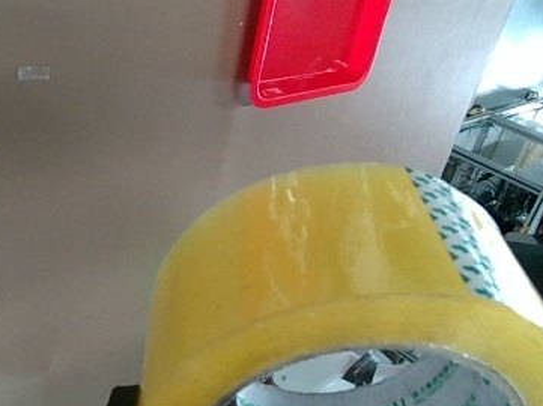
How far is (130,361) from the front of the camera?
87.8 cm

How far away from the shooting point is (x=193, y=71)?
0.687 meters

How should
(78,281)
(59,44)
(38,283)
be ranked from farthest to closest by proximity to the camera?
(78,281), (38,283), (59,44)

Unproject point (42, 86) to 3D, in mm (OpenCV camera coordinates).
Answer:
(-223, -113, 546)

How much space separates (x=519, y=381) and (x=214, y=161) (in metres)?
0.685

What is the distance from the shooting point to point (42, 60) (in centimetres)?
53.3

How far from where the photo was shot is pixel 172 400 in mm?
124

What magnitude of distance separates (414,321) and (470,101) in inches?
53.40

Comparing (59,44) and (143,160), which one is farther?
(143,160)

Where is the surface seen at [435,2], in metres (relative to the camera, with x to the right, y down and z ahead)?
(0.282, -0.349, 1.040)

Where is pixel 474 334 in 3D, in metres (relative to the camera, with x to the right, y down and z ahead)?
(0.040, 0.026, 0.120)

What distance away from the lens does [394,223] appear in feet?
0.425

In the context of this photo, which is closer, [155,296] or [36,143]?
[155,296]

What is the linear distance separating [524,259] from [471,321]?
205 mm

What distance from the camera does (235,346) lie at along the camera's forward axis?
0.382 ft

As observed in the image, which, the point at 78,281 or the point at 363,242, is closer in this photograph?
the point at 363,242

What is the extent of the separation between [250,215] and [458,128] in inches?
53.30

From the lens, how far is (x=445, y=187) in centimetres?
14.8

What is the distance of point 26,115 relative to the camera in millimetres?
547

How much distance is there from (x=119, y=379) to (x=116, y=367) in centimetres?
3.0

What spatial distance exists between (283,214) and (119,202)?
593mm

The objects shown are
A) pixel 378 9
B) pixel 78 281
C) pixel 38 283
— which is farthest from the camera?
pixel 378 9

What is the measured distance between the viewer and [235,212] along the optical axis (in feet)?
0.471
